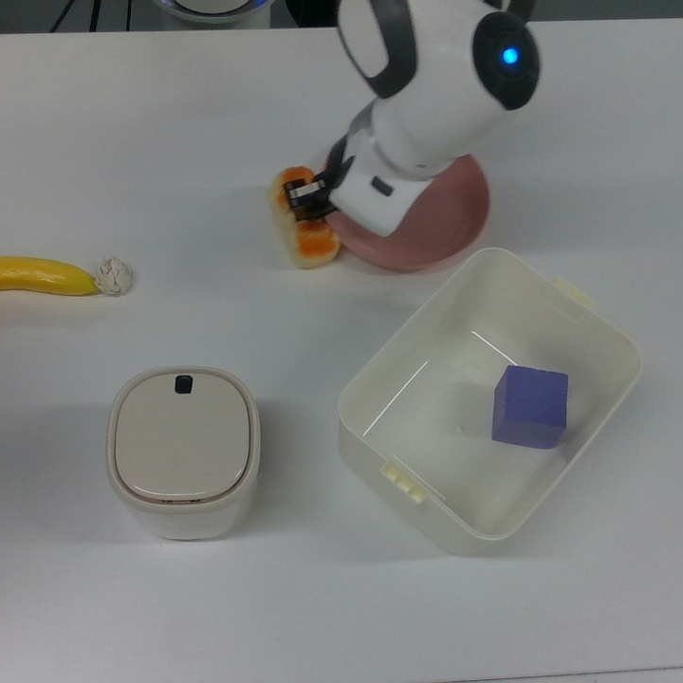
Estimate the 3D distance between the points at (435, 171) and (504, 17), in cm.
14.3
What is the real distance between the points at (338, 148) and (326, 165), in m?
0.024
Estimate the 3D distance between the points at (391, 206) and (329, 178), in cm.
9.8
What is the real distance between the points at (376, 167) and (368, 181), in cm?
1.4
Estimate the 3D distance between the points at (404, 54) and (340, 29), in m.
0.070
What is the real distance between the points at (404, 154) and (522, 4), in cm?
15.8
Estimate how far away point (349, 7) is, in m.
0.676
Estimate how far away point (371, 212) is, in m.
0.736
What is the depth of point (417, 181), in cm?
74.8
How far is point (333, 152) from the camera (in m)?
0.812
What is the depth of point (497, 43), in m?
0.623
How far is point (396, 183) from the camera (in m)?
0.740
